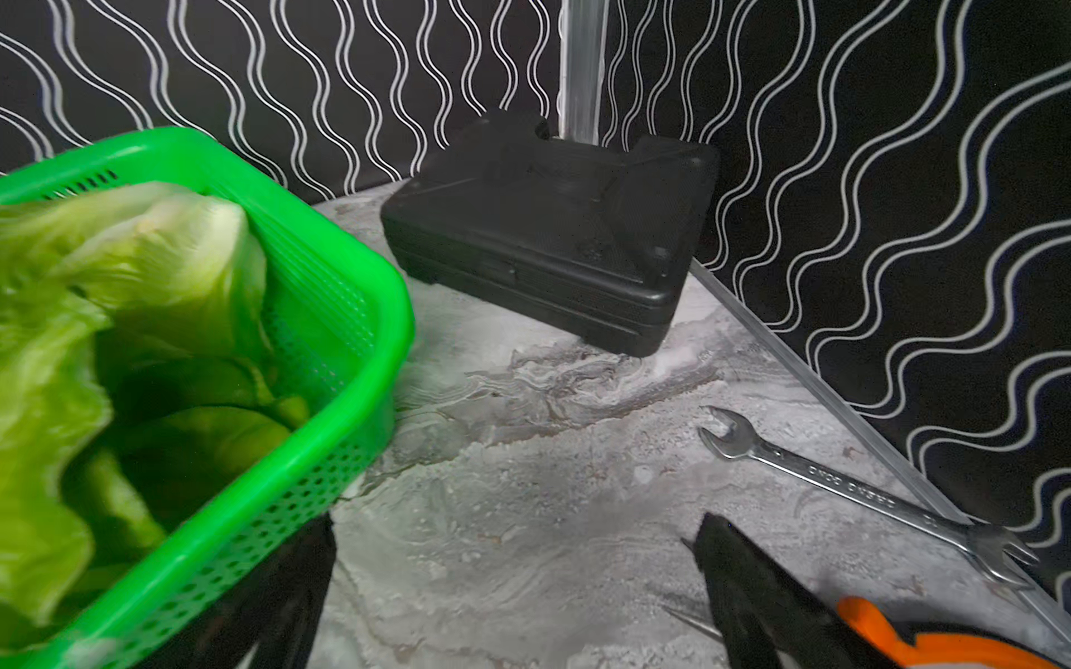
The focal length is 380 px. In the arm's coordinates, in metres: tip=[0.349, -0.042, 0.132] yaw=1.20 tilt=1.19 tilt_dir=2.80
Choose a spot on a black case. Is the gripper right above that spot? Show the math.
Black case: pixel (559, 228)
Spot straight below the gripper: (537, 613)
Gap right in the image ≈ 0.023 m
Gap up in the image ≈ 0.206 m
Image right, in the arm's axes = (cos(yaw), sin(yaw)) = (cos(1.20), sin(1.20)) = (0.362, 0.932)
Image up, in the arm's axes = (-sin(yaw), cos(yaw)) = (-0.932, 0.362)
Move = gap right × image right + gap up × image up = 0.023 × (0.362, 0.932) + 0.206 × (-0.932, 0.362) = (-0.184, 0.096) m
New position = tip + move = (0.349, -0.042) + (-0.184, 0.096) = (0.165, 0.054) m
Distance to move = √((-0.184)² + 0.096²) = 0.208 m
Lined up (within 0.02 m)? 0.208 ≥ 0.02, so no
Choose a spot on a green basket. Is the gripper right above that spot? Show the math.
Green basket: pixel (336, 305)
Spot straight below the gripper: (537, 613)
Gap right in the image ≈ -0.130 m
Gap up in the image ≈ 0.153 m
Image right, in the arm's axes = (cos(yaw), sin(yaw)) = (cos(1.20), sin(1.20)) = (0.362, 0.932)
Image up, in the arm's axes = (-sin(yaw), cos(yaw)) = (-0.932, 0.362)
Move = gap right × image right + gap up × image up = -0.130 × (0.362, 0.932) + 0.153 × (-0.932, 0.362) = (-0.190, -0.066) m
New position = tip + move = (0.349, -0.042) + (-0.190, -0.066) = (0.159, -0.108) m
Distance to move = √((-0.190)² + (-0.066)²) = 0.201 m
Lined up (within 0.02 m)? 0.201 ≥ 0.02, so no
